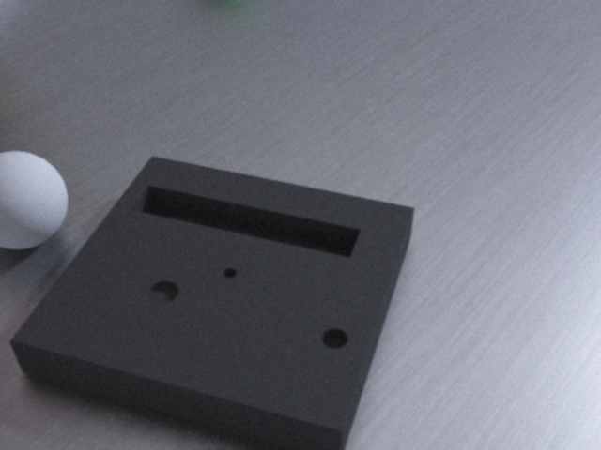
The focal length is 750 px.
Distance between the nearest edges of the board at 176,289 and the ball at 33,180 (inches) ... 0.8
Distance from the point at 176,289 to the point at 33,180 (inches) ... 3.1
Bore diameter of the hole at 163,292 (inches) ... 0.5
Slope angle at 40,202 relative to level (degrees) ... 65
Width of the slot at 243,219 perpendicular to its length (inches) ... 0.7
